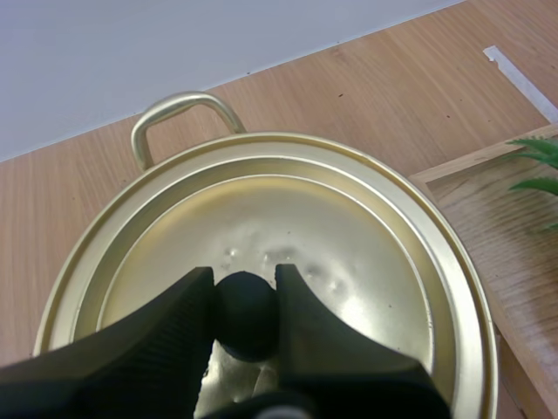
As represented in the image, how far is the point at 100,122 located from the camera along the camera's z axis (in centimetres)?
27.4

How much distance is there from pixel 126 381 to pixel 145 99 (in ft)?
0.842

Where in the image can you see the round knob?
[248, 308]

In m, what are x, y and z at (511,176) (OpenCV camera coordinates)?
(0.145, -0.020, 0.215)

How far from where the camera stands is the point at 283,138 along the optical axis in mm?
157

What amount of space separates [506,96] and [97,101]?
0.313 m

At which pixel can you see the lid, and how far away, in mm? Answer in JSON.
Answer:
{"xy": [357, 253], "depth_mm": 138}

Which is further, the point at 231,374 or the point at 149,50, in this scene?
the point at 149,50

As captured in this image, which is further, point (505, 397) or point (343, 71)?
point (343, 71)

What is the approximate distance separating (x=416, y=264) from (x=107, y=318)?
0.127 meters

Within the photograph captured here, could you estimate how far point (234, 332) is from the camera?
0.359 feet

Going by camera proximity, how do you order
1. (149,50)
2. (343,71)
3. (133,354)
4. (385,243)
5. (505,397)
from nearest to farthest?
1. (133,354)
2. (385,243)
3. (505,397)
4. (149,50)
5. (343,71)

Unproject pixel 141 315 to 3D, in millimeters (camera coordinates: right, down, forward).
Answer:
(-37, 28, 87)

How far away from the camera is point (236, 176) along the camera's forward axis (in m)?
0.158

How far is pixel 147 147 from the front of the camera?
0.164m

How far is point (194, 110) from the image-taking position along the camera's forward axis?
27.6cm

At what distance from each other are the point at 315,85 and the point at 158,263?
19.8cm

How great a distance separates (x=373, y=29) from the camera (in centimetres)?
29.6

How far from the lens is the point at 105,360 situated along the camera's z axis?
6.2 centimetres
